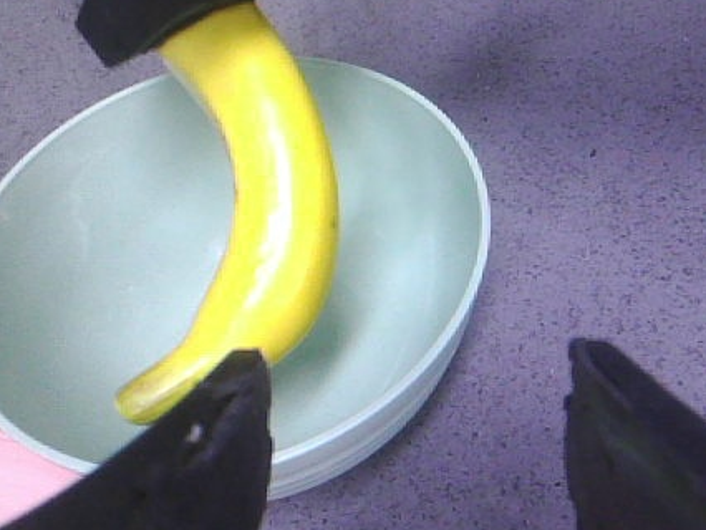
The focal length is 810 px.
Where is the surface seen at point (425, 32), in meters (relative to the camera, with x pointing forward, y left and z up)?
(0.516, -0.046, 0.150)

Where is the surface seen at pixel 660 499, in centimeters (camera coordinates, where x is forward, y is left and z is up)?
(8.1, -3.0, -2.3)

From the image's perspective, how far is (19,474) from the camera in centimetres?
34.0

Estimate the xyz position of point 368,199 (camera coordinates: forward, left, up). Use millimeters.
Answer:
(381, -7, 31)

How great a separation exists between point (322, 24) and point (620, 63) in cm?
19.4

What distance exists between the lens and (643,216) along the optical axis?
405mm

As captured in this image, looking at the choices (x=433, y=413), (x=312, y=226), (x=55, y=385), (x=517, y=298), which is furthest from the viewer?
(x=517, y=298)

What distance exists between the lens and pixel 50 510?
75 millimetres

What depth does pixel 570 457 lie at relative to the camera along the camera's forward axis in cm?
11.2

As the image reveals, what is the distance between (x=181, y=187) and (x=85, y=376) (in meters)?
0.105

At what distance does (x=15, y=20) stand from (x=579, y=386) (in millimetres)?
561

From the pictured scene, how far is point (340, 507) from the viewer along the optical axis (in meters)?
0.335

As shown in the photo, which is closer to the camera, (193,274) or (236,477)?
(236,477)

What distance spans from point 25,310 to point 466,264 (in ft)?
0.557

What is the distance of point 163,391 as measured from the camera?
0.266m

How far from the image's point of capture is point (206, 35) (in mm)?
274

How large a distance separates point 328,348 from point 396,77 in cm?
20.0

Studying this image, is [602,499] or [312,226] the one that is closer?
[602,499]

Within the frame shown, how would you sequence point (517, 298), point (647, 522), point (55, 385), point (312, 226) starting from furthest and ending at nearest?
1. point (517, 298)
2. point (55, 385)
3. point (312, 226)
4. point (647, 522)

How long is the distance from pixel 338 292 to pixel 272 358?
0.113 meters

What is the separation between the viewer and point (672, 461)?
0.266 feet

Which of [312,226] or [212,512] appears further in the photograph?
[312,226]

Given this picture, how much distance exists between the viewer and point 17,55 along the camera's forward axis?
21.49 inches
